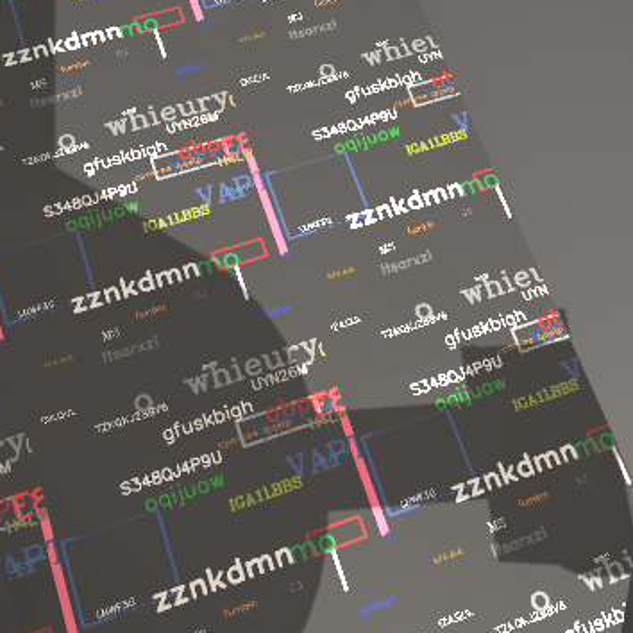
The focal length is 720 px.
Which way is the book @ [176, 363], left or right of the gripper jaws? Left
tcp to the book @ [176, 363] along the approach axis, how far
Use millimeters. About 33 millimeters
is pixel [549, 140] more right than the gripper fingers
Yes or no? Yes
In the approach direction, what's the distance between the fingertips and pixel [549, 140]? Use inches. About 3.2 inches
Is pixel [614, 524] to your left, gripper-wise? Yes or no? No
